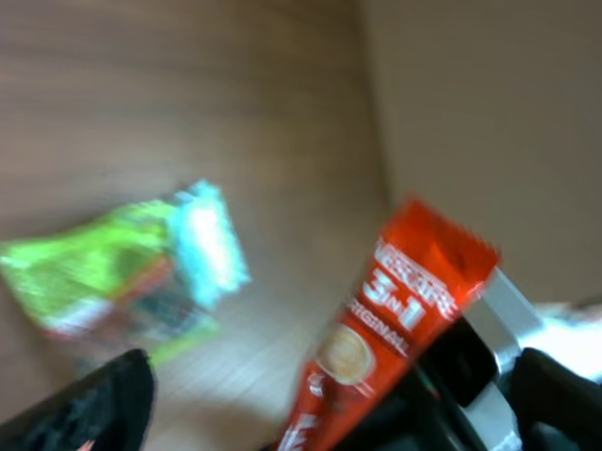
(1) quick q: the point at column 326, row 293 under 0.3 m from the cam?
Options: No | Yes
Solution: No
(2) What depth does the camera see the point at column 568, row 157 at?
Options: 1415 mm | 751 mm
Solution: 751 mm
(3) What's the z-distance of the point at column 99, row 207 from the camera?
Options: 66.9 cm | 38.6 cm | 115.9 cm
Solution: 38.6 cm
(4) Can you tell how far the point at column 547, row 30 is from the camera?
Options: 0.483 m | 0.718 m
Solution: 0.718 m
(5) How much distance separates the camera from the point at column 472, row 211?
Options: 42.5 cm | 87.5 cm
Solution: 87.5 cm
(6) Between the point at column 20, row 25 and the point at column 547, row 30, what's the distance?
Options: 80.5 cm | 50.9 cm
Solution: 80.5 cm
